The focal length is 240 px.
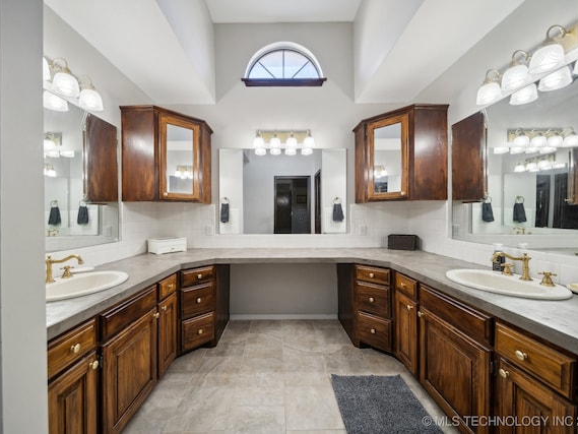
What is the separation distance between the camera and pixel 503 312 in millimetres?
1087

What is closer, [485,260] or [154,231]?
[485,260]

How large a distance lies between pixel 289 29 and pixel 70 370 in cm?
342

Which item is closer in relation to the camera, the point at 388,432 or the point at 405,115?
the point at 388,432

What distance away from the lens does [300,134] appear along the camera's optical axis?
9.30 ft

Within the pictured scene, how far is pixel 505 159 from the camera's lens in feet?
5.67

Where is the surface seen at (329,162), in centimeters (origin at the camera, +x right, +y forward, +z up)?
(47, 287, 64)

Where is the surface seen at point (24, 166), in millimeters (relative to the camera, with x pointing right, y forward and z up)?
(-709, 628, 136)

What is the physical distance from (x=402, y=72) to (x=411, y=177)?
0.92m

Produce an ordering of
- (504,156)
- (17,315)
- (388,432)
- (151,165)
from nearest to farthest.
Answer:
(17,315)
(388,432)
(504,156)
(151,165)

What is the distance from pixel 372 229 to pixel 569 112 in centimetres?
175

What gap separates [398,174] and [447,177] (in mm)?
420

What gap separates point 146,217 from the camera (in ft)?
8.41

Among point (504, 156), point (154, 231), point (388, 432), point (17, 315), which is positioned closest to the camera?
point (17, 315)

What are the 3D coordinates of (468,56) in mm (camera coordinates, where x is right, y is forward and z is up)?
(1379, 1919, 1236)

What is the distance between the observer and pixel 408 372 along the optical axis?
195 centimetres

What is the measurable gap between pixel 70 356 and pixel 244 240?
192 cm

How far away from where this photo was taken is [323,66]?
2804 millimetres

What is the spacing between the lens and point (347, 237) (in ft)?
9.42

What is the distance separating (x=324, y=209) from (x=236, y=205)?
104 centimetres

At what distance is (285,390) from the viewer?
172cm

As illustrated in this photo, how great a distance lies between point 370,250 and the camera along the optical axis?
8.76ft

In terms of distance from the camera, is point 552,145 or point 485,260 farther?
point 485,260
